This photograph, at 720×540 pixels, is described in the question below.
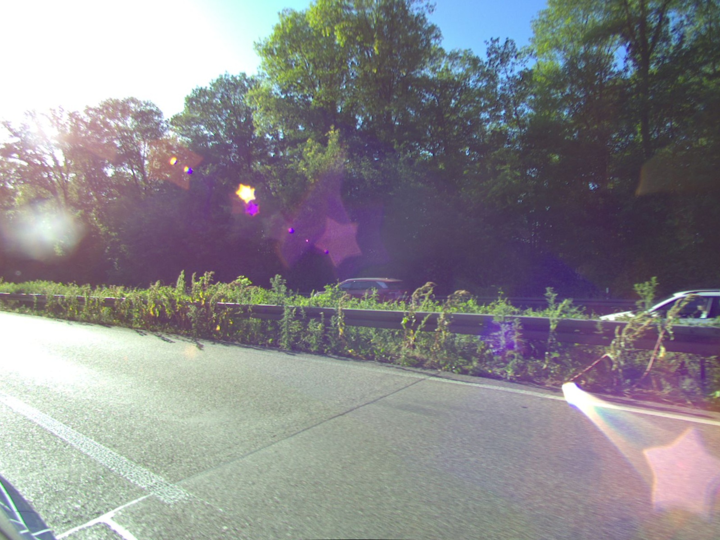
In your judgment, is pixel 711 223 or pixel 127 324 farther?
pixel 711 223

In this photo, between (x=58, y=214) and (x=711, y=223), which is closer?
(x=711, y=223)

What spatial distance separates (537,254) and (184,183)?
3531cm

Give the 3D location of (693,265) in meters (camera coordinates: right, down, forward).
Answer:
(15.69, -0.22, 21.08)

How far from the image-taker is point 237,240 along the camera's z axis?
35.8 m

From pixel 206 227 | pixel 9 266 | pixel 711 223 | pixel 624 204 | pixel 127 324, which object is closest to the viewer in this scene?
pixel 127 324

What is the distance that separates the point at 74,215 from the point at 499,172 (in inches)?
2919

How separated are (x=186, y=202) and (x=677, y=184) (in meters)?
37.3

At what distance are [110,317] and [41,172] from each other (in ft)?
217

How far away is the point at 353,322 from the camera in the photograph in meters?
7.88

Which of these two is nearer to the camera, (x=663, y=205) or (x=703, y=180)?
(x=663, y=205)

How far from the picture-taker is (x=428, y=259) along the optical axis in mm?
28699

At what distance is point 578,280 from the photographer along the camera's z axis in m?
23.5

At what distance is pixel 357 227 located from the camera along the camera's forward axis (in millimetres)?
28401

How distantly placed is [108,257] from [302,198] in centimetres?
3864

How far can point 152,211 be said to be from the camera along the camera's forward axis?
4295 cm

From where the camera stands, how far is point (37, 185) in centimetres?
6367

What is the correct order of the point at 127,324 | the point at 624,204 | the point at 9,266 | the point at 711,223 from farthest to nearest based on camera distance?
the point at 9,266, the point at 624,204, the point at 711,223, the point at 127,324

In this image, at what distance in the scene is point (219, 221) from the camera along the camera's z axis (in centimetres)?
3839

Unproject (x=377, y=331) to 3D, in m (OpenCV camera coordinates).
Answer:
(0.34, 1.13, 8.51)

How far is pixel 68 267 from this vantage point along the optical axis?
54.1 metres

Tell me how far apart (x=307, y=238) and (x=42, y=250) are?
50.0 m

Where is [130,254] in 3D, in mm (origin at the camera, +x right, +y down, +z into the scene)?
(-23450, -1536, 46001)
